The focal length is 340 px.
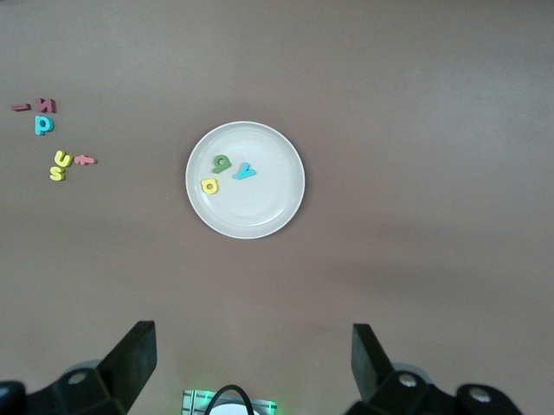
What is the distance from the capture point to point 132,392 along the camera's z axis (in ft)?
0.42

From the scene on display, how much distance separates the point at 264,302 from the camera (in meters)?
0.64

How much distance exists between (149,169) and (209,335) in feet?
1.11

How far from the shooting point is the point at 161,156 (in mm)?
576

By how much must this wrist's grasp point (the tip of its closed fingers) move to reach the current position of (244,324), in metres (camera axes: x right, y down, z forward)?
(-0.057, 0.166, 0.489)

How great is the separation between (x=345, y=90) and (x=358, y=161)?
119 mm

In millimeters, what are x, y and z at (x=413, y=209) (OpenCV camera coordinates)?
(237, 1, 590)

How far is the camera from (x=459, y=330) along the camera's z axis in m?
0.65

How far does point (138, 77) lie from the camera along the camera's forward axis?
544 millimetres

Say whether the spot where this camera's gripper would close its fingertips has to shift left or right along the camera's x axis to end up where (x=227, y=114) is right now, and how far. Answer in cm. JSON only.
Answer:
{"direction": "left", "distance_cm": 7.6}

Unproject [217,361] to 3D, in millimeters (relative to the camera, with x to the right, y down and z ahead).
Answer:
(-124, 310, 675)

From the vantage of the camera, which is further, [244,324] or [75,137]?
[244,324]

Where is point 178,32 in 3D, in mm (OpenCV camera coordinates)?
(-159, -280, 526)

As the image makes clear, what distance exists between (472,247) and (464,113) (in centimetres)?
23.9

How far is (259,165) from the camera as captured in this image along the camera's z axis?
22.42 inches

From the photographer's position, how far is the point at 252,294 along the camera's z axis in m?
0.64

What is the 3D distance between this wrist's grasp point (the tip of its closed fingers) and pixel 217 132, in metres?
0.43

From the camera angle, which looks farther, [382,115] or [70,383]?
[382,115]

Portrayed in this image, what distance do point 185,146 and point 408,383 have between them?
0.53 m

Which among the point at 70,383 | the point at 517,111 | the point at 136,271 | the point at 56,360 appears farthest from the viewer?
the point at 56,360

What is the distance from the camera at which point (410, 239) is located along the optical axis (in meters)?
0.60

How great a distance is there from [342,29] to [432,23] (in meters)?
0.14

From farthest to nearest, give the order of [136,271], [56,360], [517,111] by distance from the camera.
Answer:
1. [56,360]
2. [136,271]
3. [517,111]

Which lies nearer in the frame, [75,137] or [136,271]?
[75,137]

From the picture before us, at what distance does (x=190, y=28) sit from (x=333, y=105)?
25.7cm

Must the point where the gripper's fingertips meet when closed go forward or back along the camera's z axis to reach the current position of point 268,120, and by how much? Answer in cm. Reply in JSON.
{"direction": "forward", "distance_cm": 39.4}

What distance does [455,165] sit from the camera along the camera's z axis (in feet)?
1.87
